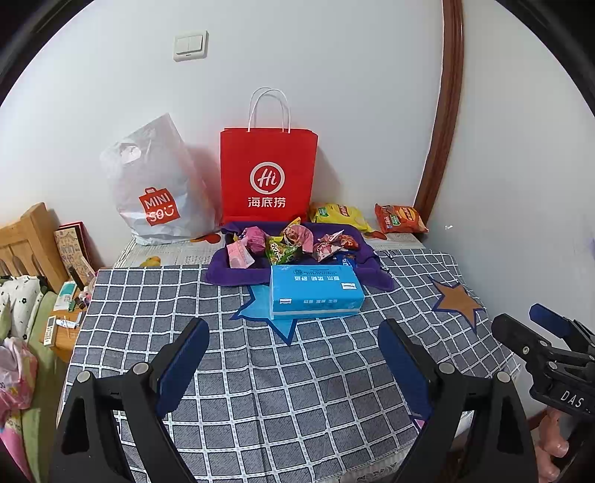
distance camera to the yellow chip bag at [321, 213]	63 centimeters
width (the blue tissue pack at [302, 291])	9 centimeters
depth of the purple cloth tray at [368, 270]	45 centimeters
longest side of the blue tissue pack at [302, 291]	15 centimeters
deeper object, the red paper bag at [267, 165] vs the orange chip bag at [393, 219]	the orange chip bag
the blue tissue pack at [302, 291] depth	36 centimeters
